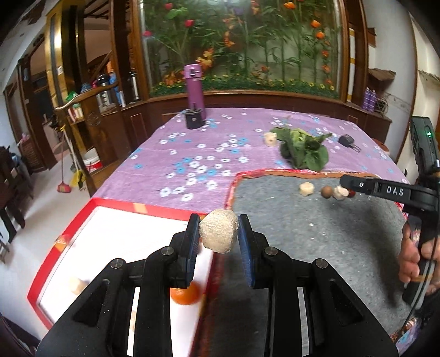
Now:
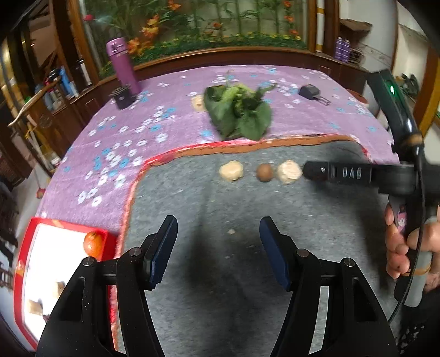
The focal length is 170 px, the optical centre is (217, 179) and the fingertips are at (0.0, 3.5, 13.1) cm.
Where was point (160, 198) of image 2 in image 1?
[257, 200]
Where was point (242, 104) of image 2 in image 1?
[307, 145]
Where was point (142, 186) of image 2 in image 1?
[240, 190]
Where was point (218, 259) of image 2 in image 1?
[305, 241]
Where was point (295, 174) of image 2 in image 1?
[344, 195]
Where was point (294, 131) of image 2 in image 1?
[339, 168]
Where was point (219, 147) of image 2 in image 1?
[294, 173]
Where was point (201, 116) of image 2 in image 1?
[273, 149]
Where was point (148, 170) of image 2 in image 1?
[242, 180]
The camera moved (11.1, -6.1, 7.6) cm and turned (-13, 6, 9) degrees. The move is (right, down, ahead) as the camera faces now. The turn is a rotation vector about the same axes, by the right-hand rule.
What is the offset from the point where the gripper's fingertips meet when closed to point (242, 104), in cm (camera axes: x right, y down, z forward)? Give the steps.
Same point in image 1: (307, 145)
Lens distortion: too large to triangulate
Depth: about 26.2 cm
Right of the camera: about 4.1 cm
Down from the camera: about -12.5 cm
Offset = (right, down, depth) - fingertips = (4.1, -12.5, 26.2) - (0.0, 3.5, 13.1) = (4.1, -16.0, 13.1) cm
Between the fingers? no
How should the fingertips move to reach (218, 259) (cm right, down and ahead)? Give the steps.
Same point in image 1: (305, 241)
Lens distortion: large, but it mostly cancels out here
Corrected for the turn = (305, 241) rotated by (13, -6, -9) degrees = (285, 187)
Disparity in y = 187 - 259 = -72 px
Pixels from centre = 187 - 179 = 8 px
Depth = (focal length * move down - pixels from centre * move ahead) / disparity = (170 * (-6.1) - 8 * 7.6) / (-72) = (-1037 - 60.8) / (-72) = -1097.8 / (-72) = 15.2 cm
Right of the camera: about 0.1 cm
Down from the camera: about 7.7 cm
Offset = (right, down, depth) - fingertips = (0.1, 7.7, 15.2) - (0.0, 3.5, 13.1) = (0.1, 4.2, 2.1) cm
Between the fingers? no
